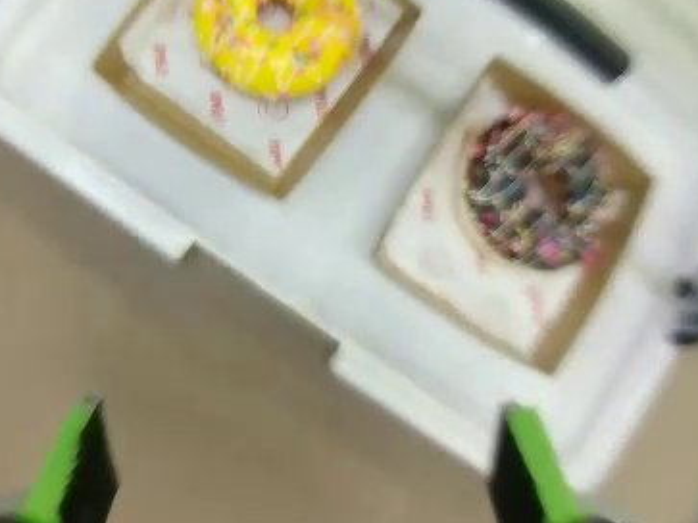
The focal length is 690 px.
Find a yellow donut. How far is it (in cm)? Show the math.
Position in the image: (268, 62)
Opposite edges: (195, 19), (360, 19)
Size in pixels = 360 - 195 = 165 px
Physical size ≈ 9.1 cm
Distance = focal length * physical size / size in pixels = 690 * 9.1 / 165 = 38.1 cm
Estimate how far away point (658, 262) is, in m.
0.38
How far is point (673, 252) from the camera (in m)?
0.38
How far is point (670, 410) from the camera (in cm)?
39.7
